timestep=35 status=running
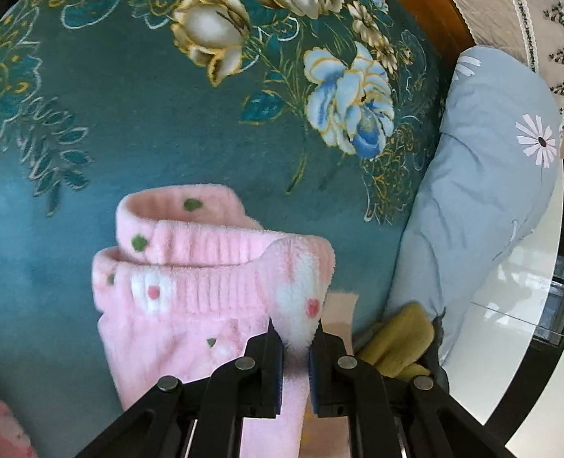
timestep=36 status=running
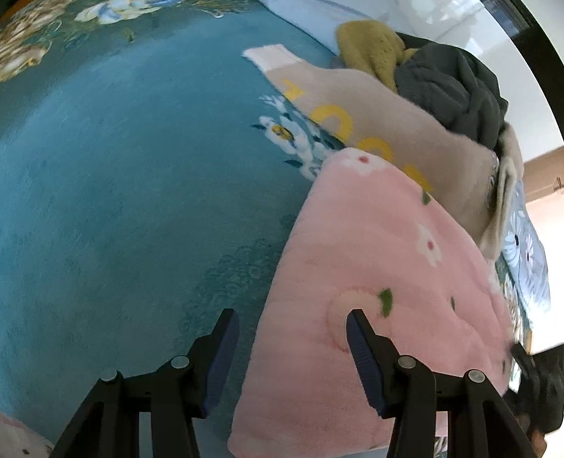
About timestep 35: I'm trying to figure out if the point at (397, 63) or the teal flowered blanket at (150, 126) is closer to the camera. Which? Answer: It looks like the teal flowered blanket at (150, 126) is nearer.
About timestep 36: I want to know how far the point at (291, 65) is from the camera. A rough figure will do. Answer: Somewhere near 331 mm.
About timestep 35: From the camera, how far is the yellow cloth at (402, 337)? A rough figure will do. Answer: Roughly 407 mm.
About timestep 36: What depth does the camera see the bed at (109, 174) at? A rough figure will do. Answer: 186 mm.
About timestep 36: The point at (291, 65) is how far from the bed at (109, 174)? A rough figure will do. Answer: Approximately 302 mm.
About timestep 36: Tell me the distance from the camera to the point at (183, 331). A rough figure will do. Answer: It's roughly 175 mm from the lens.
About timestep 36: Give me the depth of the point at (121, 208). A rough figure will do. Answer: The camera is 183 mm from the point at (121, 208).
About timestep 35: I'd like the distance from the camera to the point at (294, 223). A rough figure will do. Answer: 295 mm, roughly.
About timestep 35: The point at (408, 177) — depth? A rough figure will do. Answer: That's 450 mm.
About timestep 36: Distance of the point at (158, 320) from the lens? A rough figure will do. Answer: Approximately 169 mm.
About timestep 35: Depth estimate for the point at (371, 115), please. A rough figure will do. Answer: Close to 350 mm.
